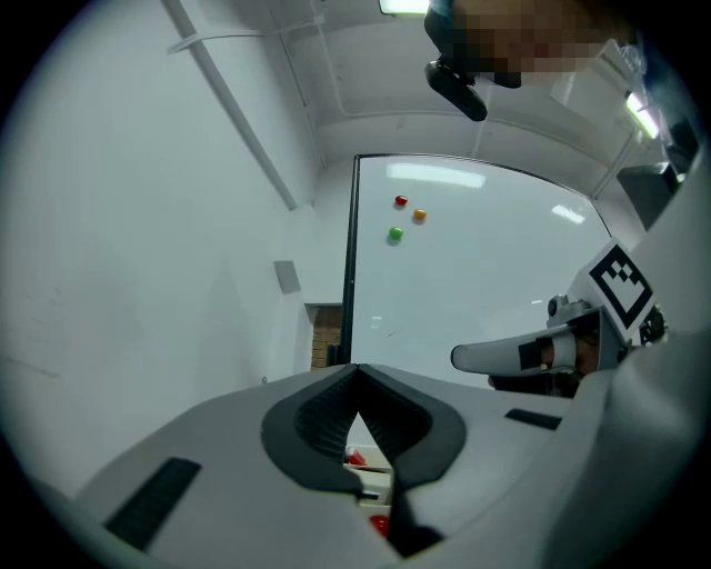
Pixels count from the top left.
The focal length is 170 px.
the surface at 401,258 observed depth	314 mm
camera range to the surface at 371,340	267 mm
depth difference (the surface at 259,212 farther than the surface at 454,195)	488 mm
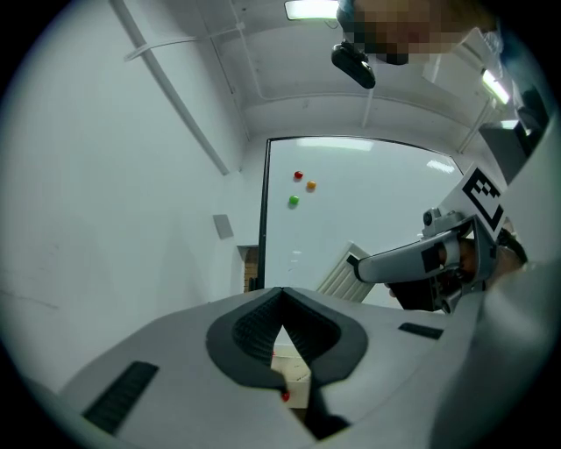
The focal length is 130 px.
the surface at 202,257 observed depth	880 mm
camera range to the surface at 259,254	344 mm
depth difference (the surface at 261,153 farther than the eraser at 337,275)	1384 mm
